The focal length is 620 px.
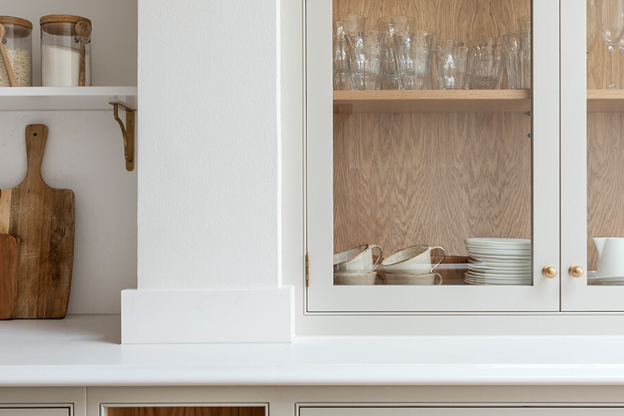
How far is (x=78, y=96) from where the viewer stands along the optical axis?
139cm

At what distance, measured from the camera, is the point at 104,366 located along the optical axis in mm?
1055

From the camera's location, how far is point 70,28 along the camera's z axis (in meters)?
1.49

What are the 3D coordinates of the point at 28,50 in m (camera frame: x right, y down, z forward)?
(-0.67, -0.37, 1.53)

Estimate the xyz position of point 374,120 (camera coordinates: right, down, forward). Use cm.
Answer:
(13, -18, 125)

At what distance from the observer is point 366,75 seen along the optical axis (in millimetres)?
1261

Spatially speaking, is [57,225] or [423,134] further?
[57,225]

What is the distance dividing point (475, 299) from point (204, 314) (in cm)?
54

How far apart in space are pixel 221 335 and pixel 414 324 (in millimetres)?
381

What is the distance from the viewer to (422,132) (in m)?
1.25

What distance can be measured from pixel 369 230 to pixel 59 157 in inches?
34.4

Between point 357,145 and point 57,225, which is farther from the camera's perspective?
point 57,225

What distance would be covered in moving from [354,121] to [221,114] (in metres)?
0.26

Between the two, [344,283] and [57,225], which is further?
[57,225]

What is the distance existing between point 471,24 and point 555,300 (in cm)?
58

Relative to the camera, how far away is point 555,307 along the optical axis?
121 cm

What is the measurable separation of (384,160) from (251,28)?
366 mm

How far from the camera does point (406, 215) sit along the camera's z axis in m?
1.24

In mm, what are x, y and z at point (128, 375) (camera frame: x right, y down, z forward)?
(-297, 273, 1038)

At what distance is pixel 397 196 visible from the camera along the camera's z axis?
1.24 metres

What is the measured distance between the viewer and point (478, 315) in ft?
4.02
